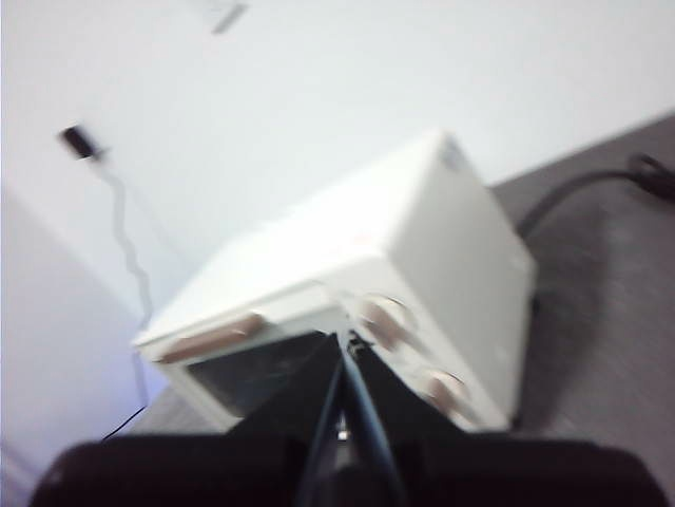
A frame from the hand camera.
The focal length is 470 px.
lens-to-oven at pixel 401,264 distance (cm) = 31.9
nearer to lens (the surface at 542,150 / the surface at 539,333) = surface at 539,333
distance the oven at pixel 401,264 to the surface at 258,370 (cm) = 22.1
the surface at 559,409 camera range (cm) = 38.2
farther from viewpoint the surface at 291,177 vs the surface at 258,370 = surface at 291,177
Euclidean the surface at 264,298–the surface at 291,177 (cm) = 56.2
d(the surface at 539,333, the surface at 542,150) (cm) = 37.4
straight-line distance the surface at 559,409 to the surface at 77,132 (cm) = 105.2
